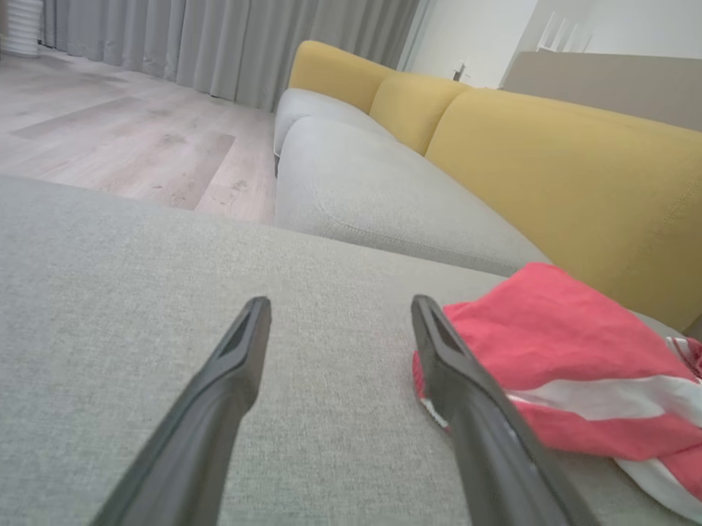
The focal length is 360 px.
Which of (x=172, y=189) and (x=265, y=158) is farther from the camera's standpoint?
(x=265, y=158)

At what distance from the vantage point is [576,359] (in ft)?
0.650

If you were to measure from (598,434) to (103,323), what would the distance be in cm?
28.8

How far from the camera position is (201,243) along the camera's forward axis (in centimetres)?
31.1

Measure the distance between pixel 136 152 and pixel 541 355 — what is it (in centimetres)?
169.0

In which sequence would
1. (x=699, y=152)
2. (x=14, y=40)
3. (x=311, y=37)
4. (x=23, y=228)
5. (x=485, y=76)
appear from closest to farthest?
(x=23, y=228) → (x=699, y=152) → (x=485, y=76) → (x=14, y=40) → (x=311, y=37)

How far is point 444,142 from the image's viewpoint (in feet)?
4.959

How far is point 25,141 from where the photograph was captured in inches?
47.77

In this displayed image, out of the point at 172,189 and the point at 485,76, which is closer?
the point at 172,189

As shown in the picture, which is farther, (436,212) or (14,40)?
(14,40)

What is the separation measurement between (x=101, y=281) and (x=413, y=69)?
3.266 metres

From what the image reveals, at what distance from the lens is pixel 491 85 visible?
1.855 meters

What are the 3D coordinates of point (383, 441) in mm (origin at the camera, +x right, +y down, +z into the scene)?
(17, 96, 189)

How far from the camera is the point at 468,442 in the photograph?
7.1 cm

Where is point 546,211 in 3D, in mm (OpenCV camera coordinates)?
(486, -128, 907)

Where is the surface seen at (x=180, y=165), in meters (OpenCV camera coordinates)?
(-0.721, -0.413, 1.499)

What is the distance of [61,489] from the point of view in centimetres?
12.4

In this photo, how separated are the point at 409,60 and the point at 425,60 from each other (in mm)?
428

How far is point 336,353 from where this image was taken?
235 millimetres

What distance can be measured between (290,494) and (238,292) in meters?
0.145

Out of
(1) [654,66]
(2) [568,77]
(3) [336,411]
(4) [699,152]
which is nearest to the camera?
(3) [336,411]

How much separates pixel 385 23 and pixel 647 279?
131.60 inches

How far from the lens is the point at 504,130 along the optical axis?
116.0cm
